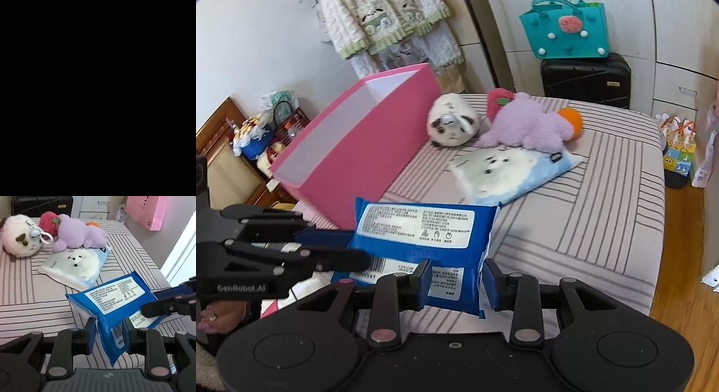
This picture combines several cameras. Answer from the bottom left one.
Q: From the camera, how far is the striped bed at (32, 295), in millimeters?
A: 252 millimeters.
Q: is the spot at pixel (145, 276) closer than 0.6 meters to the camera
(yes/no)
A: Yes.
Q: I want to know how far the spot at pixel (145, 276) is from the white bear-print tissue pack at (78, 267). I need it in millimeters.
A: 142 millimeters.
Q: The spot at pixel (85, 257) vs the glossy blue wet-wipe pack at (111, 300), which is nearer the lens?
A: The glossy blue wet-wipe pack at (111, 300).
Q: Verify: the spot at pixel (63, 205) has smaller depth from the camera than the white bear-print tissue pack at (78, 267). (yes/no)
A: No.
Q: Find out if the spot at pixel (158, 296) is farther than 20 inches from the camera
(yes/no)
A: No.
